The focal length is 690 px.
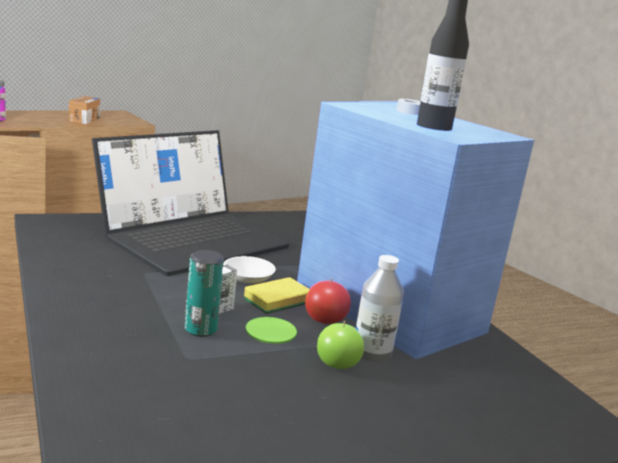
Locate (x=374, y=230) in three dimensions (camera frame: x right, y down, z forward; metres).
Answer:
(0.111, -0.002, 1.181)

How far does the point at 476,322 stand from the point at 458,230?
221 mm

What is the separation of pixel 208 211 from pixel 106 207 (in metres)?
0.264

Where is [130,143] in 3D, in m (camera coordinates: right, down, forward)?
(-0.384, -0.191, 1.496)

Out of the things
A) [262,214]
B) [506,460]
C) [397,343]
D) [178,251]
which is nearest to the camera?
[506,460]

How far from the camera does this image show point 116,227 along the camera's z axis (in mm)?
1472

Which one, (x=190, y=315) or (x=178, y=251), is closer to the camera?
(x=190, y=315)

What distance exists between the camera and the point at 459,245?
3.654 feet

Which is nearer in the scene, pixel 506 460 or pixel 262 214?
pixel 506 460

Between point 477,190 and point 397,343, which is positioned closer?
point 477,190

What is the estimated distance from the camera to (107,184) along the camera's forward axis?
145.7 cm

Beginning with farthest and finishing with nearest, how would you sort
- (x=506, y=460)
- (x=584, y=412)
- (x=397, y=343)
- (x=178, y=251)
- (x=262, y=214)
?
1. (x=262, y=214)
2. (x=178, y=251)
3. (x=397, y=343)
4. (x=584, y=412)
5. (x=506, y=460)

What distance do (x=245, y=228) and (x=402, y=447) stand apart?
79.7 cm

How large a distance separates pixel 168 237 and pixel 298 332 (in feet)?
1.465

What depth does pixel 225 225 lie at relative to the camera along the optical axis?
160.0 cm

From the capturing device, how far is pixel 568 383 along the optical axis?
1.134 meters

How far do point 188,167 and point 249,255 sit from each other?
284mm

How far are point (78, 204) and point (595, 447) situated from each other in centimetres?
195.1

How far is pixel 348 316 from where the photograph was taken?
1.259 m

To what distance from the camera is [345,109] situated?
1198 mm

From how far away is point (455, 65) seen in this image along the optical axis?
3.570ft

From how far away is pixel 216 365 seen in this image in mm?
1048

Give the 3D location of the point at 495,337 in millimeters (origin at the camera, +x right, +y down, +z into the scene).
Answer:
(339, 193, 1261)
